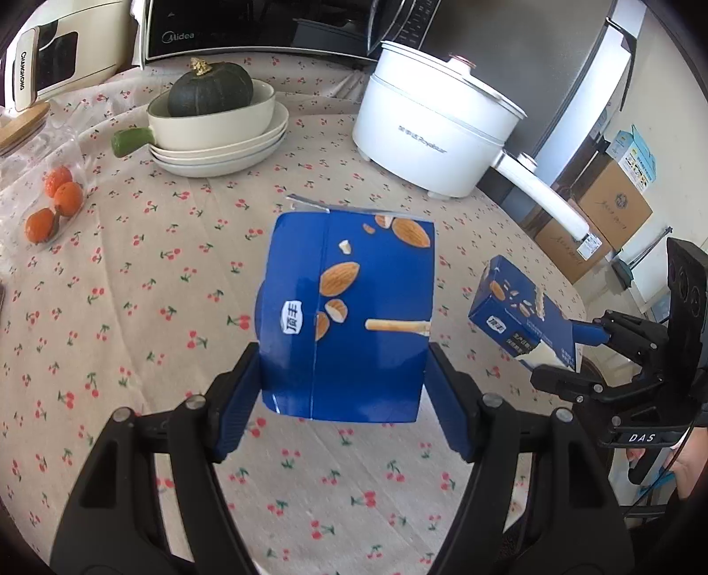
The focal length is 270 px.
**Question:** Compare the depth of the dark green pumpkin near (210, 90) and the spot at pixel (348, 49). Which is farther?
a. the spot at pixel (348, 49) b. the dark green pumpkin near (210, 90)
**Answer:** a.

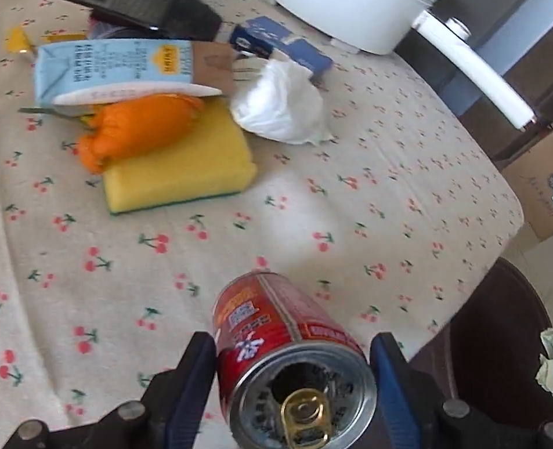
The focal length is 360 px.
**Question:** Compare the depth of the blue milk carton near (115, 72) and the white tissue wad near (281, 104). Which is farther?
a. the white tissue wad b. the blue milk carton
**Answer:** a.

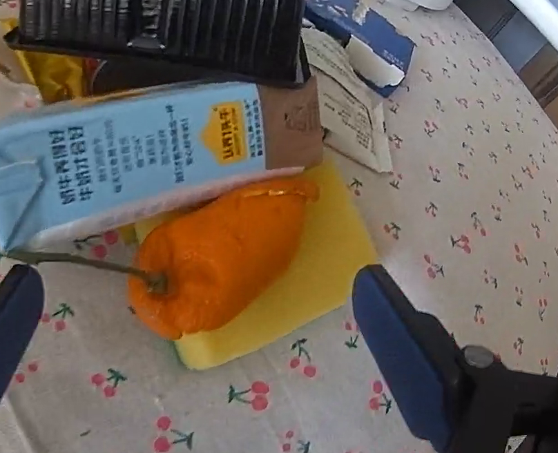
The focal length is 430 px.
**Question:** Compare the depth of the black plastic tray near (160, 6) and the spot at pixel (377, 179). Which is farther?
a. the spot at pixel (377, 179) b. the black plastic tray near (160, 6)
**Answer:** a.

